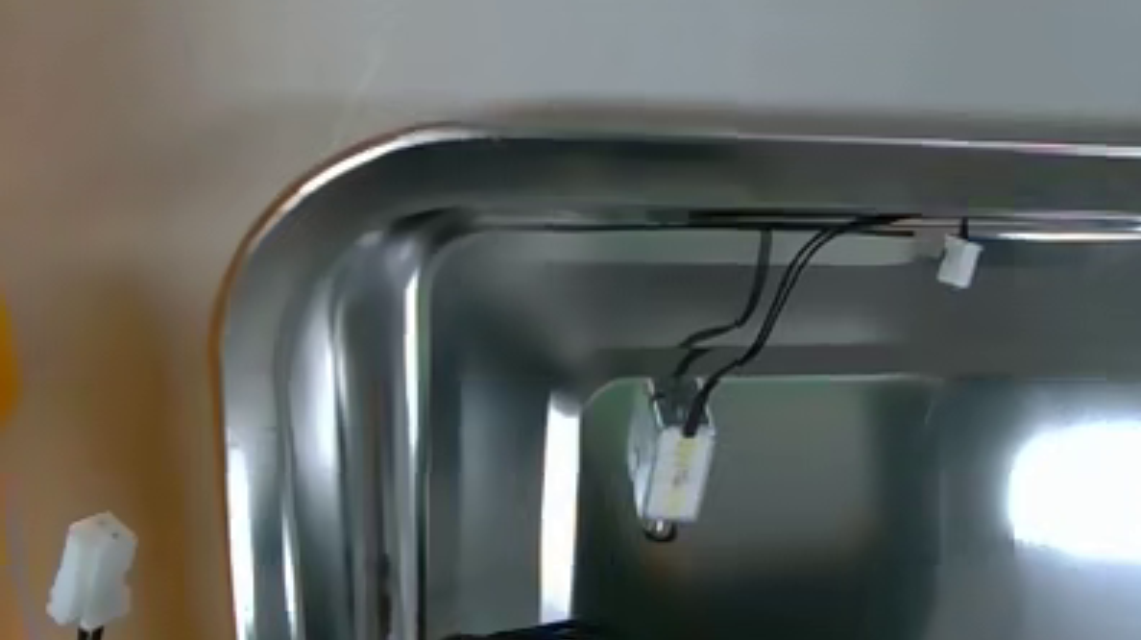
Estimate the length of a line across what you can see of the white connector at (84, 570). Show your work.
Real size ≈ 1.1 cm
Endpoints: (62, 567), (125, 576)
Apparent size = sqrt((125 - 62)^2 + (576 - 567)^2) = 64 px
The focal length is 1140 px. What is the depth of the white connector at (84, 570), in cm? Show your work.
Distance from the camera = focal length * real size / apparent size = 1140 * 1.1 / 64 = 19.6 cm
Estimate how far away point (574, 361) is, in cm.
20.6
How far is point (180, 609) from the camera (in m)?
0.217
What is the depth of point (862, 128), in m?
0.199
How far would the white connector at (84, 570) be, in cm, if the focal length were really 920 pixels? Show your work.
Distance from the camera = focal length * real size / apparent size = 920 * 1.1 / 64 = 15.8 cm
